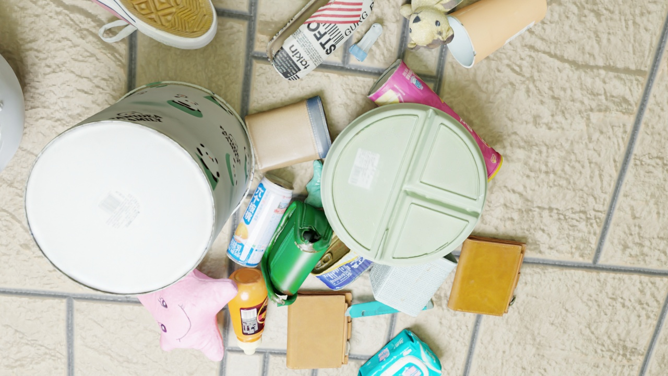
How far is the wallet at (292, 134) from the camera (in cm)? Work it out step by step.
Edges: (252, 144), (327, 124)
Real size across the line of sight ≈ 11.3 cm
Size in the image = √((327 − 252)² + (144 − 124)²) = 78 px
Focal length ≈ 480 px
Distance = focal length × real size ÷ size in the image = 480 × 11.3 ÷ 78 = 69.5 cm
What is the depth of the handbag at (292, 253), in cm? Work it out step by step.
Edges: (317, 208), (271, 300)
Real size across the line of sight ≈ 14.9 cm
Size in the image = √((317 − 271)² + (300 − 208)²) = 103 px
Distance = focal length × real size ÷ size in the image = 480 × 14.9 ÷ 103 = 69.4 cm
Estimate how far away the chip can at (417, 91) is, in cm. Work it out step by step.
Edges: (381, 74), (491, 180)
Real size across the line of sight ≈ 21.9 cm
Size in the image = √((491 − 381)² + (180 − 74)²) = 153 px
Distance = focal length × real size ÷ size in the image = 480 × 21.9 ÷ 153 = 68.7 cm
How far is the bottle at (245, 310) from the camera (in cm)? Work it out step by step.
Edges: (251, 267), (246, 354)
Real size across the line of sight ≈ 13.7 cm
Size in the image = √((251 − 246)² + (354 − 267)²) = 87 px
Distance = focal length × real size ÷ size in the image = 480 × 13.7 ÷ 87 = 75.6 cm
